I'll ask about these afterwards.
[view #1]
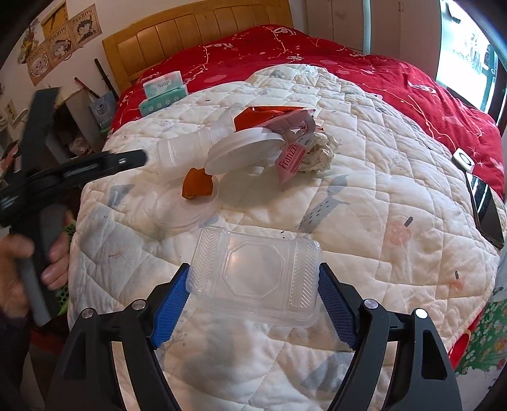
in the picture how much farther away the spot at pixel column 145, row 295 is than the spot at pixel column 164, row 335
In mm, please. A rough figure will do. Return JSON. {"answer_mm": 86}
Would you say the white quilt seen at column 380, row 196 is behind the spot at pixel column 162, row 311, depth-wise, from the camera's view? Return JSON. {"answer": true}
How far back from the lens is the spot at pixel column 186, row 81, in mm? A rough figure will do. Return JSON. {"answer_mm": 638}
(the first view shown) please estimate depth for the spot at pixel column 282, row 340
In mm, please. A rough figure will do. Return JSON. {"answer_mm": 125}
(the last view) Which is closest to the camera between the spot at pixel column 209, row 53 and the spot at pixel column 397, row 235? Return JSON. {"answer": "spot at pixel column 397, row 235"}
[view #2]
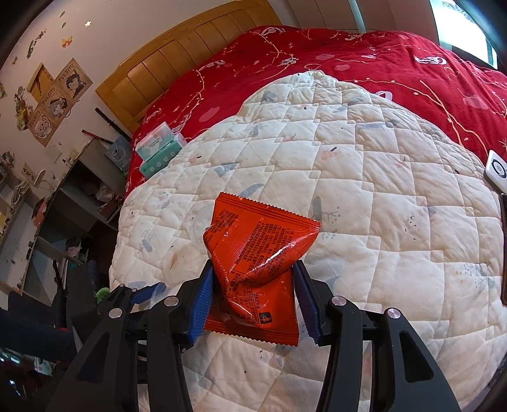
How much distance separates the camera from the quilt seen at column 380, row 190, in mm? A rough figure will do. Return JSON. {"answer_mm": 207}
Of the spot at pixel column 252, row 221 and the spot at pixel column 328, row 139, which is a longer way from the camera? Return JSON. {"answer": "spot at pixel column 328, row 139"}
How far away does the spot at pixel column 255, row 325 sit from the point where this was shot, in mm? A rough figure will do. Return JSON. {"answer_mm": 97}
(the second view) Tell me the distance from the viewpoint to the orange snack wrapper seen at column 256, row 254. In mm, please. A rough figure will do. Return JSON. {"answer_mm": 115}
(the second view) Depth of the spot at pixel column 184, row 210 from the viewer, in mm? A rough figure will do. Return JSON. {"answer_mm": 352}
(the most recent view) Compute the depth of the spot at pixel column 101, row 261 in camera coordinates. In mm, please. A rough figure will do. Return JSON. {"answer_mm": 1482}
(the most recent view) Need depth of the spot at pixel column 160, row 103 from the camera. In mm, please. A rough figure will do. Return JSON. {"answer_mm": 1140}
